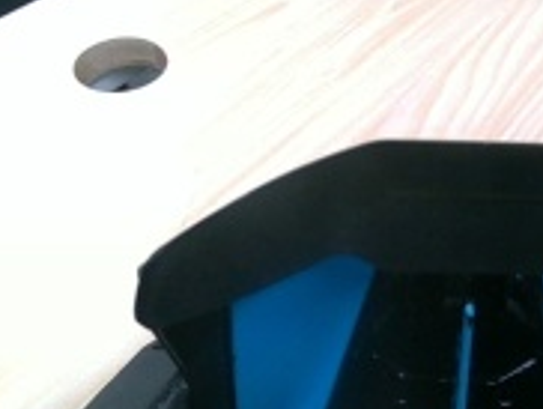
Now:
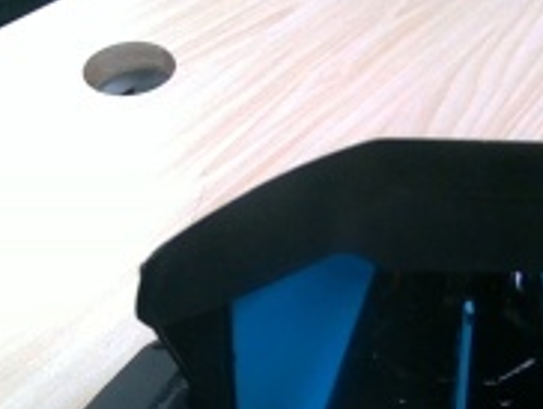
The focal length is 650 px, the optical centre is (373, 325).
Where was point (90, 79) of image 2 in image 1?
[81, 76]
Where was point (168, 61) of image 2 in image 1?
[160, 57]
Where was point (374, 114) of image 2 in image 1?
[370, 110]
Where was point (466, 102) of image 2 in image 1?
[463, 96]
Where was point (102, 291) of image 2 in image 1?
[95, 291]
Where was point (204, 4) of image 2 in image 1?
out of view
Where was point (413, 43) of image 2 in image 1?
[409, 37]
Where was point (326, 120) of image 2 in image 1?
[321, 116]
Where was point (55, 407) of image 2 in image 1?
out of view
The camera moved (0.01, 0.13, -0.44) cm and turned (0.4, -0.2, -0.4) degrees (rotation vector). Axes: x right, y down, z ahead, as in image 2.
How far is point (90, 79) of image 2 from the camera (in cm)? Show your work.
Match in image 1: (81, 76)
Lens distortion: small
With the camera's turn undone = (81, 76) rotated by (-0.4, 0.2, 0.4) degrees = (86, 80)
Parallax in x = 86 - 90 = -4 px, too small to triangulate
Estimated depth ≈ 35.4 cm
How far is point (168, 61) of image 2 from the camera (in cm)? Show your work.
Match in image 1: (160, 57)
Lens distortion: small
With the camera's turn undone = (160, 57) rotated by (-0.4, 0.2, 0.4) degrees = (165, 61)
Parallax in x = 165 - 168 = -3 px, too small to triangulate
Estimated depth ≈ 36.2 cm
